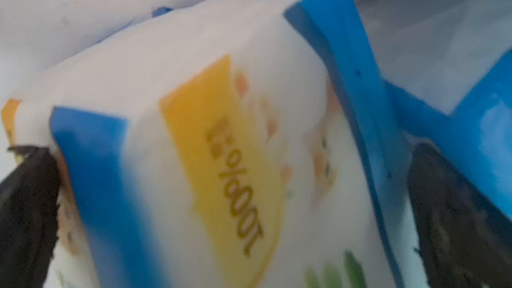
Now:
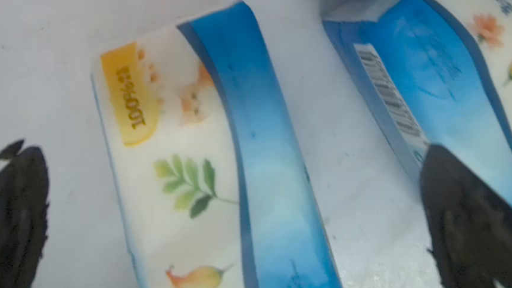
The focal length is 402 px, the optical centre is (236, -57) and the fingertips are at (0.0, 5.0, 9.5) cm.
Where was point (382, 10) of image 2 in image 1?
[463, 86]
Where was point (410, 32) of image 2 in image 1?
out of view
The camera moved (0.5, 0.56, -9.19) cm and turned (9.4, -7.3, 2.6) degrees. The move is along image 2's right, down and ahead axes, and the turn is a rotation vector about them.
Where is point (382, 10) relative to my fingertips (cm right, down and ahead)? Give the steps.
Match in image 1: (463, 86)
Lens distortion: small
Without the rotation = (463, 86) rotated by (-9.4, 7.3, -2.6) degrees = (568, 170)
Shift in x = 568 - 382 = 186 px
Pixels from centre = 568 - 236 = 332 px
Depth = (focal length · move right - pixels from centre · move ahead) / shift = (402 · 0.5 - 332 · (-9.19)) / 186 = (201 - (-3051.08)) / 186 = 3252.08 / 186 = 17.5 cm
Right of the camera ≈ 6.4 cm
Down from the camera ≈ 2.7 cm
From the fingertips = (right, down, depth) - fingertips = (6.4, 2.7, 17.5) - (0.0, 5.0, 9.5) = (6.4, -2.3, 8.0) cm
Between the fingers? no
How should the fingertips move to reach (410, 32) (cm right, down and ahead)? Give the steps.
Match in image 1: out of view, so can't triangulate
Estimated depth ≈ 16.3 cm
Right of the camera ≈ 7.1 cm
Down from the camera ≈ 3.4 cm
From the fingertips = (right, down, depth) - fingertips = (7.1, 3.4, 16.3) - (0.0, 5.0, 9.5) = (7.1, -1.6, 6.8) cm
Between the fingers? no
